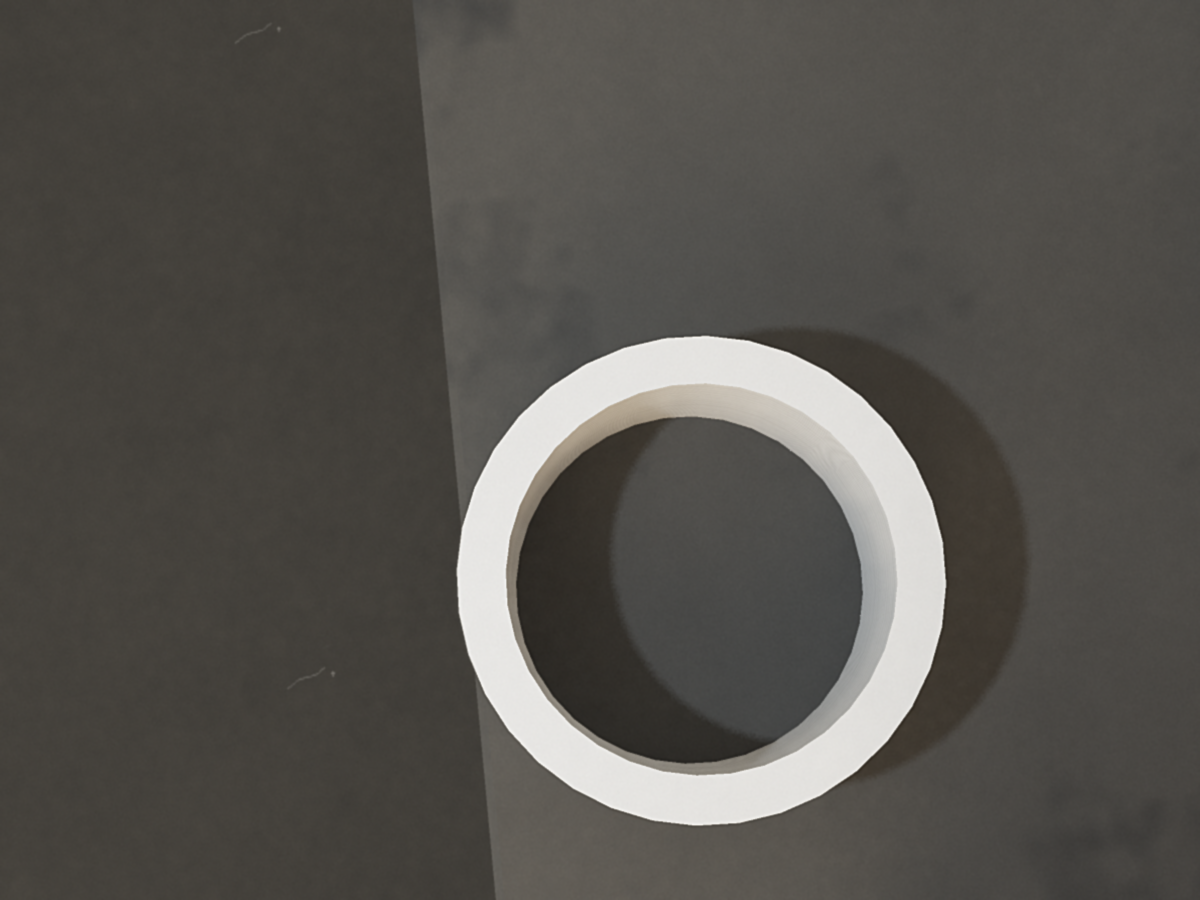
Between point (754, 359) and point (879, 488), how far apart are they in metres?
0.035

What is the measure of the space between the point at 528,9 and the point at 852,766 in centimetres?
18.6

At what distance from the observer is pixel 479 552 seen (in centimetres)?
36.6

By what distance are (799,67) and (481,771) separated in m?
0.659

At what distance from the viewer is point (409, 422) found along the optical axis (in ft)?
3.426

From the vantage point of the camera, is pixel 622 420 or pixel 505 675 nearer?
pixel 505 675

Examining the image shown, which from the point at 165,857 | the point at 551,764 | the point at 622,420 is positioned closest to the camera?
the point at 551,764

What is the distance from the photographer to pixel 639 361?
0.370 meters

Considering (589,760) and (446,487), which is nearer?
(589,760)

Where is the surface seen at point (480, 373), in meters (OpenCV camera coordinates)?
(-0.027, -0.017, 0.418)

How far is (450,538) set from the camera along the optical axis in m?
1.037

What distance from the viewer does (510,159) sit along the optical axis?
424 millimetres

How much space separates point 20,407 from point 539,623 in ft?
2.318

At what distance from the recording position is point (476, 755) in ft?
3.356

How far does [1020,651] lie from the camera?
411mm

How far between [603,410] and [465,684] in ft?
2.213

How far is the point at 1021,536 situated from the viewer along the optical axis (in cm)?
41.4

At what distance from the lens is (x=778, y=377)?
0.370 meters

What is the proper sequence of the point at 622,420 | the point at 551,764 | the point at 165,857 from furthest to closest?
1. the point at 165,857
2. the point at 622,420
3. the point at 551,764

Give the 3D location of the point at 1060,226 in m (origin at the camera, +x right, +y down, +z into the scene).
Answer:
(0.103, -0.050, 0.423)

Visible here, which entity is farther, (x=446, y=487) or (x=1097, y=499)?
(x=446, y=487)

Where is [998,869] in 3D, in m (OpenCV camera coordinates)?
(0.086, 0.090, 0.406)

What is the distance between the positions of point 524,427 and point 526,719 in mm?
57
